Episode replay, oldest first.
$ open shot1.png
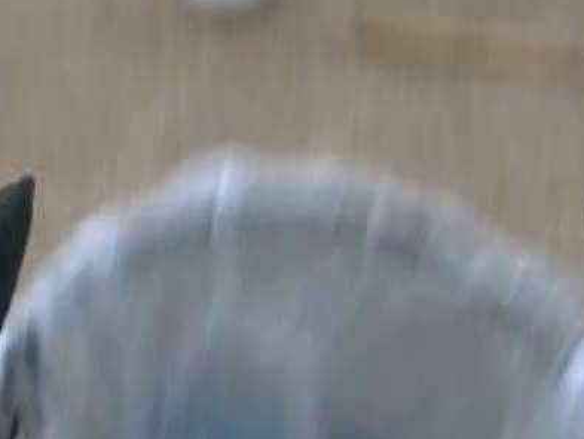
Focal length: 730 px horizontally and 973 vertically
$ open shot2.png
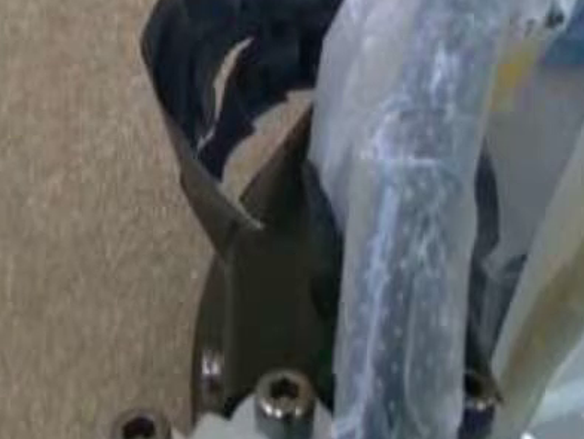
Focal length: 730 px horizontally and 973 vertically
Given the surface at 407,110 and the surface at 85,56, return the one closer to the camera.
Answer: surface at 407,110
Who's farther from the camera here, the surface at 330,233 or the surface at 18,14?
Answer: surface at 18,14
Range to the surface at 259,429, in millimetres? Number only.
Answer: 99
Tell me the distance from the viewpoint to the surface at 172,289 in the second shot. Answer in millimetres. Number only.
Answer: 374
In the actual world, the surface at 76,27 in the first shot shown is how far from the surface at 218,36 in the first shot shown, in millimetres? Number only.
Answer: 155
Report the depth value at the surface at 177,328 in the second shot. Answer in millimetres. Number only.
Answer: 369
